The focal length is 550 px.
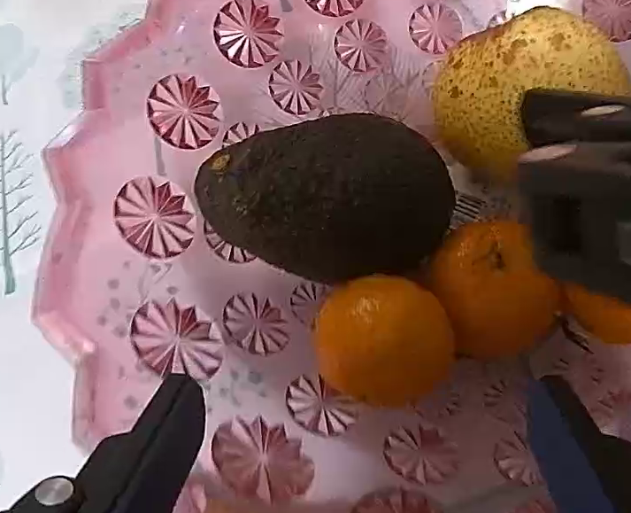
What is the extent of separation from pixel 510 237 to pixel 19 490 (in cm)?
20.9

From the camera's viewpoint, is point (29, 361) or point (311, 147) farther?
point (29, 361)

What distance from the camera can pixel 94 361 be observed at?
13.4cm

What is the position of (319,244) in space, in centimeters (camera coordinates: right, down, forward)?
(0.1, -0.4, 15.6)

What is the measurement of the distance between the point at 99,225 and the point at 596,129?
137 millimetres

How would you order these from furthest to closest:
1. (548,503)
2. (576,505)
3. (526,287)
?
(526,287)
(548,503)
(576,505)

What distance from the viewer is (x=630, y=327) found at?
14.8cm

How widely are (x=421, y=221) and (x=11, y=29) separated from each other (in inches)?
11.61

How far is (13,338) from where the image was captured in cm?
21.0

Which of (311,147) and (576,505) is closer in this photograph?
(576,505)

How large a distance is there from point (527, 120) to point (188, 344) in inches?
4.47

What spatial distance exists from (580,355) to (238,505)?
0.122m

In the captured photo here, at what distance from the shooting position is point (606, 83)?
0.480 feet

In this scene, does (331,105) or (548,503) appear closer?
(548,503)

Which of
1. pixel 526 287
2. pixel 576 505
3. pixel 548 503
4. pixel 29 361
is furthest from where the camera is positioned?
pixel 29 361

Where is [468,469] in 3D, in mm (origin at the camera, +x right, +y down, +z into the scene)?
(44, 63, 147)

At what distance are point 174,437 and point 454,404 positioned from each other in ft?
0.334

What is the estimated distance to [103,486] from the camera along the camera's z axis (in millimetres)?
79

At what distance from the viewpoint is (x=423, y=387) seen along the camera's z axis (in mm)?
152

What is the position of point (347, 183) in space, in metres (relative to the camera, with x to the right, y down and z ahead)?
(0.009, -0.021, 0.154)

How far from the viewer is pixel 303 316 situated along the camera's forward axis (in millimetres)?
184

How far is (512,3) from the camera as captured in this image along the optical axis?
8.20 inches

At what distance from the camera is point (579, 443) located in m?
0.084
